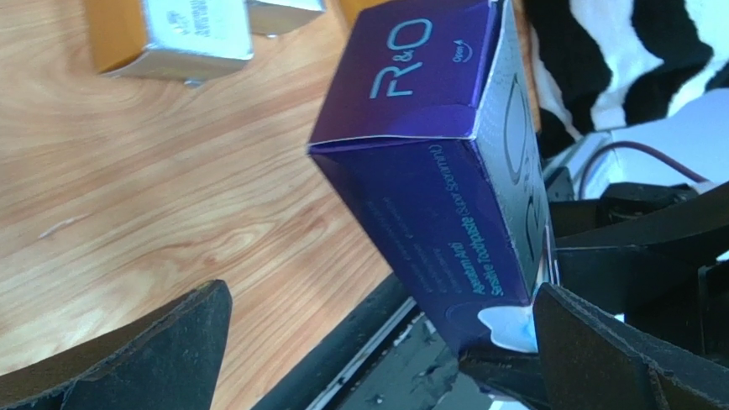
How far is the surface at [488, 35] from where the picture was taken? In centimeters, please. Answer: 12.0 cm
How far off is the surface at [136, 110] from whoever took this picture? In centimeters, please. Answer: 23.3 cm
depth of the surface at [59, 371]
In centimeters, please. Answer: 8.6 cm
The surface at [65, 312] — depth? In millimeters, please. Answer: 205 mm
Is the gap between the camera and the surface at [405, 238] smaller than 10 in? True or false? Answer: true
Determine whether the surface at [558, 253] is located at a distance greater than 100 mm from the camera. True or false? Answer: true
